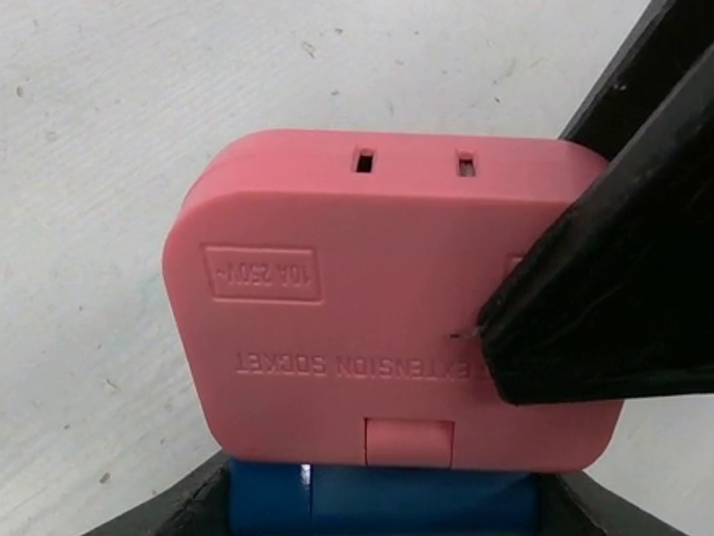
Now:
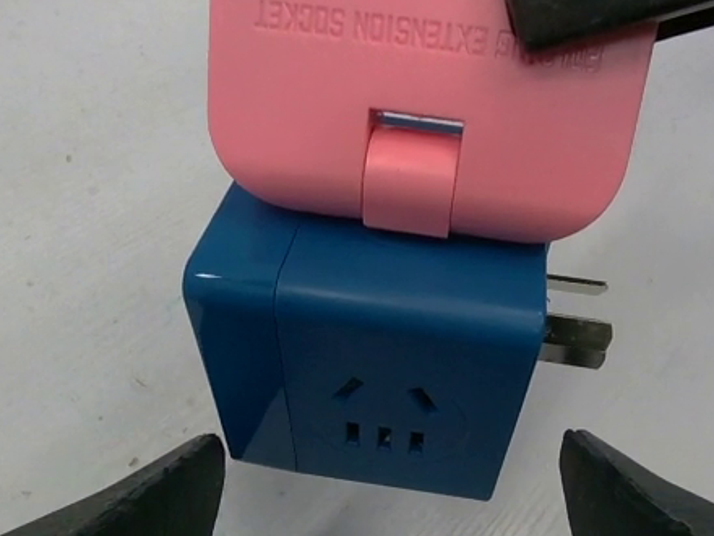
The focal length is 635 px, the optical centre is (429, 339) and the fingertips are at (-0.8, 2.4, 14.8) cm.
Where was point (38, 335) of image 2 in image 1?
out of view
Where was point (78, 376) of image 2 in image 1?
[41, 376]
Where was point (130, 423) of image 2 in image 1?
[101, 433]
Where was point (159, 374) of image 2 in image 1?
[133, 373]
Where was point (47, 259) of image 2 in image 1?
[0, 227]
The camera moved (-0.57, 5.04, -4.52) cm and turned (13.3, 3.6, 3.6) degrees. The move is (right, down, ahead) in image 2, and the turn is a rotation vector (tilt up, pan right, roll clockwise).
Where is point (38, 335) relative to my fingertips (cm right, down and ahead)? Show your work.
Match in image 1: out of view, so can't triangulate
Depth by eye: about 22.8 cm
Right of the camera: about -14.2 cm
Down from the camera: about -0.2 cm
Offset = (right, down, depth) - fingertips = (-14.2, -0.2, 22.8) - (-0.8, 2.4, 14.8) = (-13.4, -2.6, 8.0) cm
Between the fingers? no
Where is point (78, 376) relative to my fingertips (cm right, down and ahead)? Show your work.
Match in image 1: (41, 376)
Lens distortion: small
Without the rotation = (41, 376) rotated by (-13.3, -3.6, -3.6) degrees = (-28, 562)
Parallax in y = 562 - 376 = 186 px
Pixels from centre = 562 - 339 = 223 px
Depth = (focal length * move down - pixels from centre * move ahead) / parallax = (635 * 5.04 - 223 * (-4.52)) / 186 = (3200.4 - (-1007.96)) / 186 = 4208.36 / 186 = 22.6 cm
Right of the camera = (x - centre x) * depth / focal length = (78 - 429) * 22.6 / 635 = -12.5 cm
Down from the camera = (y - centre y) * depth / focal length = (376 - 339) * 22.6 / 635 = 1.3 cm
Offset = (right, down, depth) - fingertips = (-12.5, 1.3, 22.6) - (-0.8, 2.4, 14.8) = (-11.7, -1.1, 7.8) cm
Between the fingers? no
